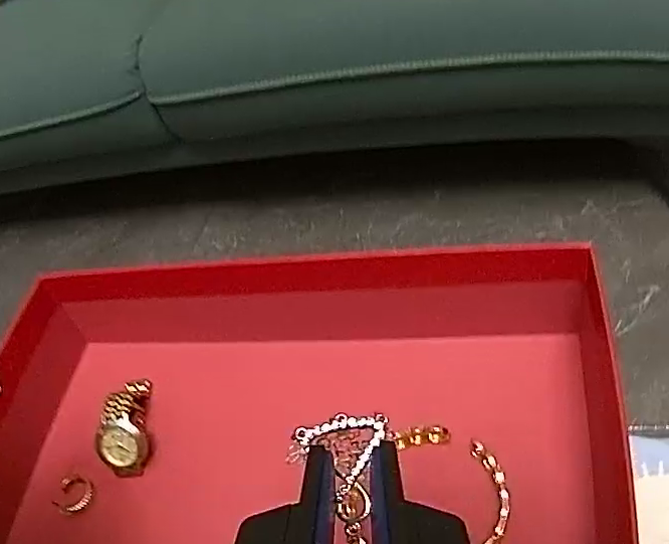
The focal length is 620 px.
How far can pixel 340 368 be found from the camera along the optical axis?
25.3 cm

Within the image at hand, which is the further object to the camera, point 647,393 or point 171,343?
point 647,393

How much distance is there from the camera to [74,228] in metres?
1.111

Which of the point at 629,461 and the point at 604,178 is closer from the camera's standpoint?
the point at 629,461

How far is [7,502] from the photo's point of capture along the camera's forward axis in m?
0.226

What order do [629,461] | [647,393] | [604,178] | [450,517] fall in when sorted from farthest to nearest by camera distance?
1. [604,178]
2. [647,393]
3. [629,461]
4. [450,517]

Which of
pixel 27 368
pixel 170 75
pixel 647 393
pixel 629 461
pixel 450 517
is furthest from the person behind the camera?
pixel 170 75

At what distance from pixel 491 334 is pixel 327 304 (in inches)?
2.66

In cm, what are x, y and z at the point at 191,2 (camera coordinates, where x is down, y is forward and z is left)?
(-34.7, 73.0, 18.5)

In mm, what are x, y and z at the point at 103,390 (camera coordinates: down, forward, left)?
(55, 272, 108)

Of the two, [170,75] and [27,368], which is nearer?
[27,368]

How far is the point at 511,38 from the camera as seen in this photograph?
1.922ft

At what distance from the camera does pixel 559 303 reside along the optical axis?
8.91 inches

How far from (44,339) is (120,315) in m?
0.038

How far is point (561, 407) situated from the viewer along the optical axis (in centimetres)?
21.6

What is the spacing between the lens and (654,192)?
0.836 metres

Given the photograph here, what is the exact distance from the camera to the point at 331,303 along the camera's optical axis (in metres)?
0.248

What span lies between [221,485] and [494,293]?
0.128m

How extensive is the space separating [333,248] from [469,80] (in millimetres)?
359

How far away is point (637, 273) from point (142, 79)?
2.224 feet

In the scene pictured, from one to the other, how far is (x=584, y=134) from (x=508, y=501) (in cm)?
60.3

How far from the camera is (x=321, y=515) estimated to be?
9.8cm

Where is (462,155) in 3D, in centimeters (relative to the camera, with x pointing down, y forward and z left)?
(-19.2, 98.9, -20.9)
